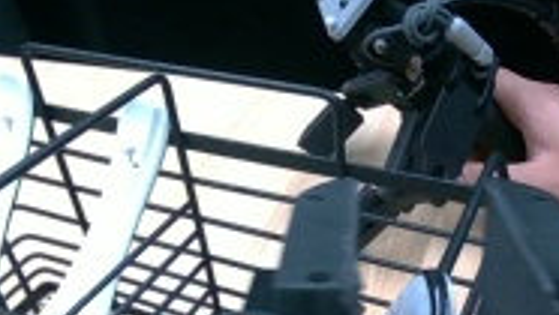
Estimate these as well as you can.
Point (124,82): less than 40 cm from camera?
no

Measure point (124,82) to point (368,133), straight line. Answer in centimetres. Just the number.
21.6

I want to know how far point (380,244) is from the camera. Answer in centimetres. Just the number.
36.7

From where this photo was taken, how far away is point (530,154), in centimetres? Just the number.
33.6

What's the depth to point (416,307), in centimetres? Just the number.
10.2

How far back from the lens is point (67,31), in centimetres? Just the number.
155.7

